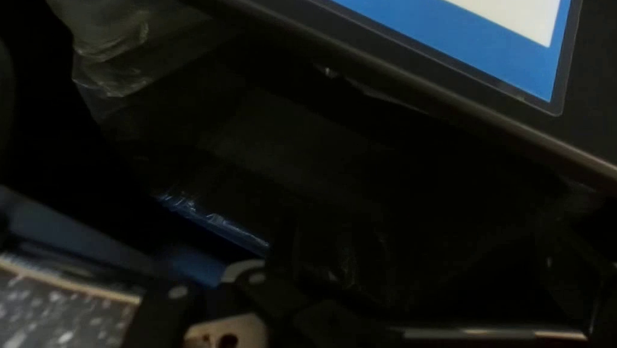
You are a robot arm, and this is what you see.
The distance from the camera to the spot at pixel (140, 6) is 13.3 inches.
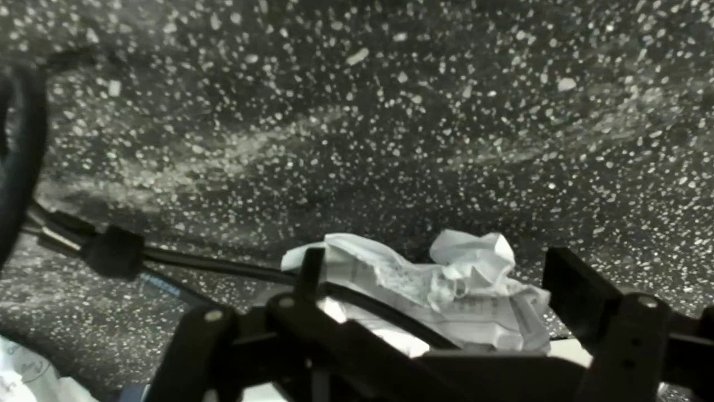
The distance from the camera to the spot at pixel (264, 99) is 4.9 inches.
